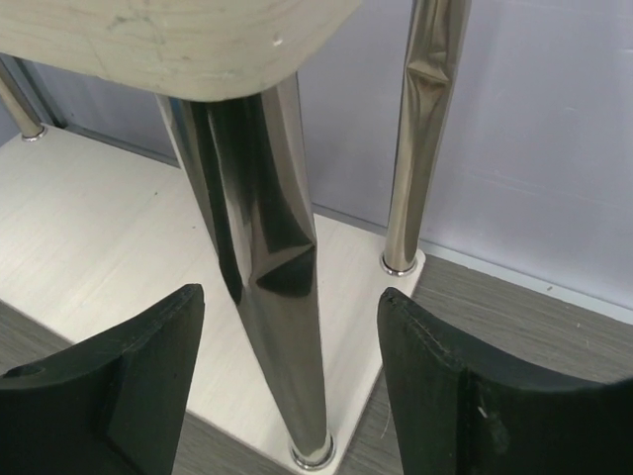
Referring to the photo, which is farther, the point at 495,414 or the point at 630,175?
the point at 630,175

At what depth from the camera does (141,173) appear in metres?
0.444

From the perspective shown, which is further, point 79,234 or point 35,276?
point 79,234

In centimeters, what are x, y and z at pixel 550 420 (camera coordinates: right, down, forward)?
(2.7, 2.1, 5.1)

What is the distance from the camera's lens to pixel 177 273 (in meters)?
0.361

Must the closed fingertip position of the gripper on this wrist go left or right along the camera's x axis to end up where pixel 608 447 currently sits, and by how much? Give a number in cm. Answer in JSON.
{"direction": "right", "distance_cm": 4.1}

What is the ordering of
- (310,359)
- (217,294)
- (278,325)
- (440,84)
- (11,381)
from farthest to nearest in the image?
(217,294)
(440,84)
(310,359)
(278,325)
(11,381)

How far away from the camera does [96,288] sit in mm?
356

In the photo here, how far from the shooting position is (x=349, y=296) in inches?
13.39

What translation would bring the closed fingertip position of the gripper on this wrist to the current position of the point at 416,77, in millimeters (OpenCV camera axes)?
(62, -102, 74)

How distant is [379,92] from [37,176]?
1.223 ft

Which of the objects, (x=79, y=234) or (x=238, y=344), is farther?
(x=79, y=234)

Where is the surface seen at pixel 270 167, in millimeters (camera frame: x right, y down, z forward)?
(-9, -13, 79)

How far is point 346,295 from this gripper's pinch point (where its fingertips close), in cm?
19.7

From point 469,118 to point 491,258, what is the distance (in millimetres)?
157

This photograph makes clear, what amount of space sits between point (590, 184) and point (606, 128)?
0.164ft

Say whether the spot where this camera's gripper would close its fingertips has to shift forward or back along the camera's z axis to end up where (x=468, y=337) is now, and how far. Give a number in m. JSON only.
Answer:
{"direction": "back", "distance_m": 0.050}

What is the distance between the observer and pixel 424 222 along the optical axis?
0.449m

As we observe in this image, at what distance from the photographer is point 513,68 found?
305mm

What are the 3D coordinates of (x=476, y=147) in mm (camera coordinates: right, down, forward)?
(133, -74, 363)

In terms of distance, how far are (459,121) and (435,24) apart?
15.9 cm

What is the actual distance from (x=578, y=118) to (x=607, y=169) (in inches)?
1.94

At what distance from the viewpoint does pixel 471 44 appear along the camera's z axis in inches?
12.07

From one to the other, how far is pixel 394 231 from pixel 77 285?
0.887ft

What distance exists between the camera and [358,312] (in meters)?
0.331

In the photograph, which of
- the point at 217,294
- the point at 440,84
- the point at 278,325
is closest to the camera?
the point at 278,325

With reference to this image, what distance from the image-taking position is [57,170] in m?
0.455
